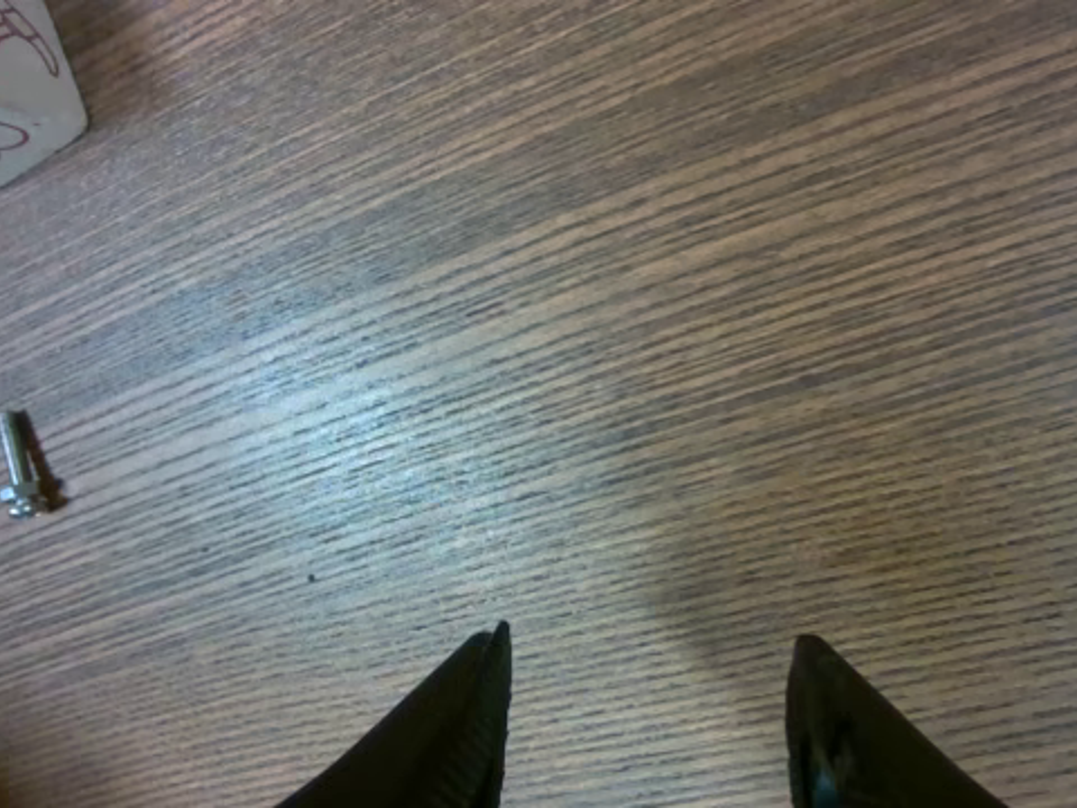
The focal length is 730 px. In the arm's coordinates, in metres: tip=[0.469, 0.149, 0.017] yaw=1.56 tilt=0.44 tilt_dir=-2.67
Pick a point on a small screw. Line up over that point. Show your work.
Small screw: pixel (23, 497)
Where the gripper would land: (682, 606)
Offset right in the image ≈ -0.139 m
Offset up in the image ≈ 0.012 m
Image right, in the arm's axes = (cos(yaw), sin(yaw)) = (cos(1.56), sin(1.56)) = (0.011, 1.000)
Image up, in the arm's axes = (-sin(yaw), cos(yaw)) = (-1.000, 0.011)
Move = offset right × image right + offset up × image up = -0.139 × (0.011, 1.000) + 0.012 × (-1.000, 0.011) = (-0.014, -0.139) m
Goal = tip + move = (0.469, 0.149) + (-0.014, -0.139) = (0.455, 0.010) m
Length of the move = √((-0.014)² + (-0.139)²) = 0.140 m
Lined up before moving (within 0.02 m)? 0.140 ≥ 0.02, so no
